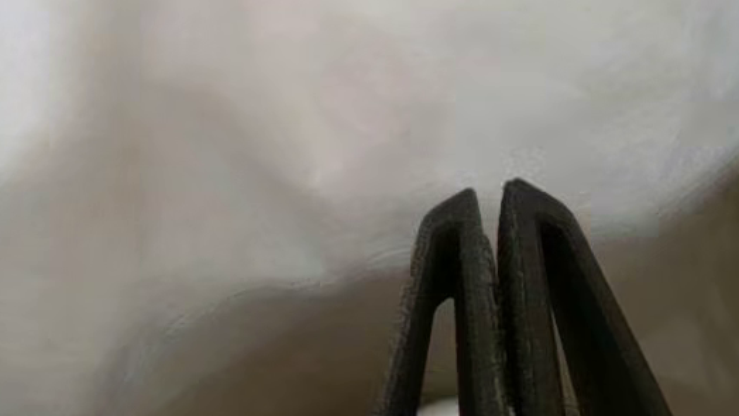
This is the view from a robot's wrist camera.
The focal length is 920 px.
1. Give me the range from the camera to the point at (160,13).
23.0 centimeters
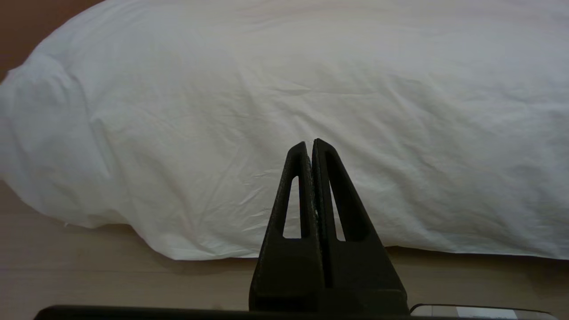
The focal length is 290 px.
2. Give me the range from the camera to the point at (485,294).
77.1 centimeters
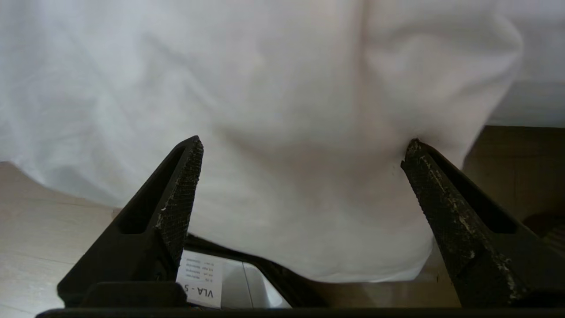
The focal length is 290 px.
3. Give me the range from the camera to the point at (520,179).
58.9 centimeters
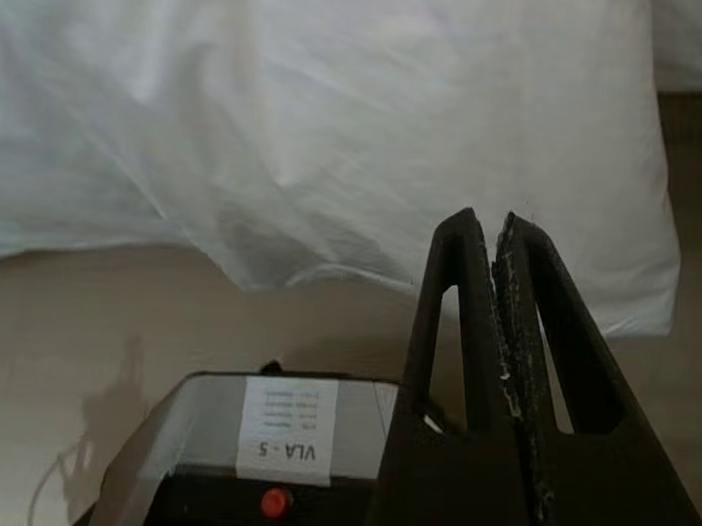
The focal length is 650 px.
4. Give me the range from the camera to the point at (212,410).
72.0 centimeters
